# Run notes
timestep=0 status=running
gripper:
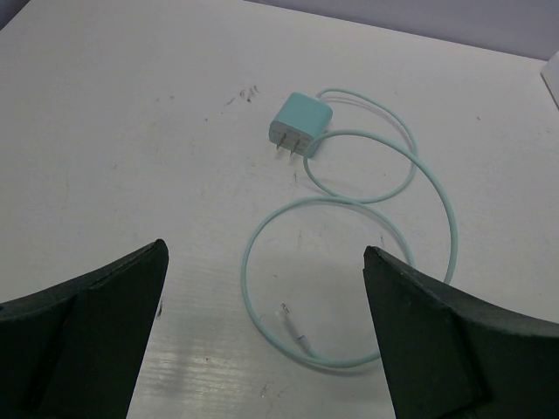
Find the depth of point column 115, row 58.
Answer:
Point column 115, row 58 sits 330mm from the camera.
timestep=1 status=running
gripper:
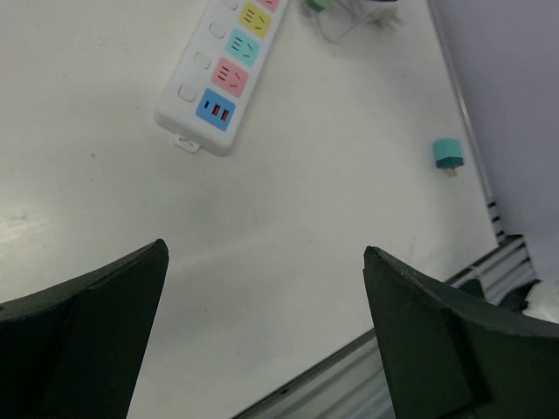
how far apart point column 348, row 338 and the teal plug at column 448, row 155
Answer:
The direct distance between point column 348, row 338 and the teal plug at column 448, row 155 works out to 328mm.
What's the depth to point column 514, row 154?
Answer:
In this image, the depth of point column 514, row 154 is roughly 640mm.
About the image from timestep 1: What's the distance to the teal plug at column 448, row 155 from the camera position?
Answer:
The z-distance from the camera to the teal plug at column 448, row 155 is 539mm.
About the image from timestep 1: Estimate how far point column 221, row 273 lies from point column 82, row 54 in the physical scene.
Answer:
From point column 82, row 54 to point column 221, row 273 it is 246mm.
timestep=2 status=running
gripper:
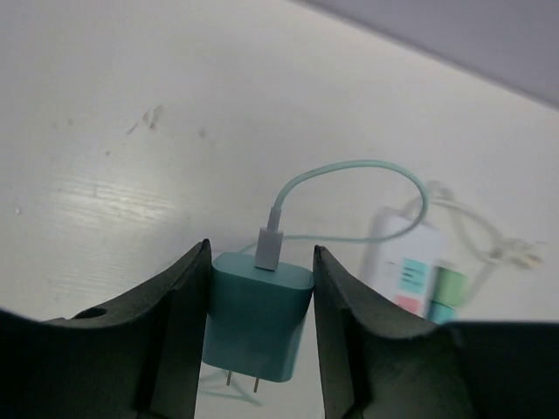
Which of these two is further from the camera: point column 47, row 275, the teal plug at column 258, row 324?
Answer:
Seen from the camera, of point column 47, row 275 and the teal plug at column 258, row 324 the further one is point column 47, row 275.
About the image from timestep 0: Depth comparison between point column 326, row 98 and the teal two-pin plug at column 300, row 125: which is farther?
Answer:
Of the pair point column 326, row 98 and the teal two-pin plug at column 300, row 125, the one farther out is point column 326, row 98.
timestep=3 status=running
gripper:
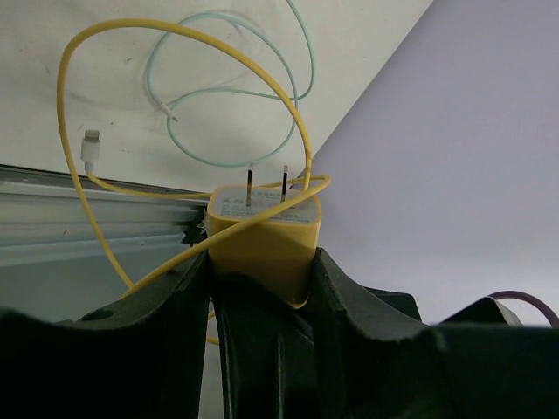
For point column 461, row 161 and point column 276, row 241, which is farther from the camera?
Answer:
Comparing point column 276, row 241 and point column 461, row 161, the more distant object is point column 461, row 161.
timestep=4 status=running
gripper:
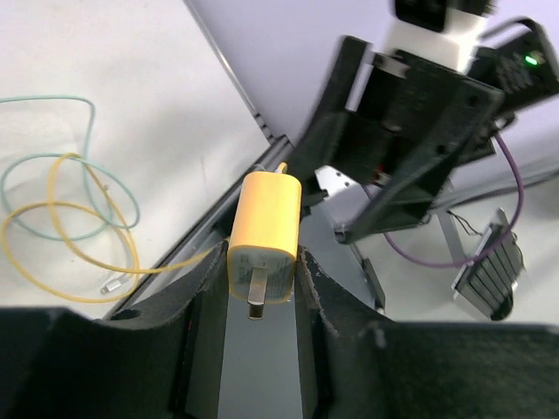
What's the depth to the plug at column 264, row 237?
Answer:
Seen from the camera, the plug at column 264, row 237 lies at a depth of 127mm.
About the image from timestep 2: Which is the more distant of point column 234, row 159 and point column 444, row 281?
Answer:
In terms of distance to the camera, between point column 234, row 159 and point column 444, row 281 the larger belongs to point column 444, row 281.
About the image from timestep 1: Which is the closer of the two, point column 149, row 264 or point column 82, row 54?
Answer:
Looking at point column 149, row 264 and point column 82, row 54, the camera sits closer to point column 149, row 264.
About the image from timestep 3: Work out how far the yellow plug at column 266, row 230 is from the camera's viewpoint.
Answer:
The z-distance from the camera to the yellow plug at column 266, row 230 is 121mm.
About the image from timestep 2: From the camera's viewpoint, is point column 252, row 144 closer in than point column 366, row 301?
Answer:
No.
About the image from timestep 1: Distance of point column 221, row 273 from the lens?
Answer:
The distance from the camera to point column 221, row 273 is 351mm.
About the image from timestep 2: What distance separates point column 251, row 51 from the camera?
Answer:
The camera sees point column 251, row 51 at a depth of 355mm.
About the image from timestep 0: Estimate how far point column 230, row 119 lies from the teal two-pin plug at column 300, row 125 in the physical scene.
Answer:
The teal two-pin plug at column 300, row 125 and point column 230, row 119 sit about 69mm from each other.
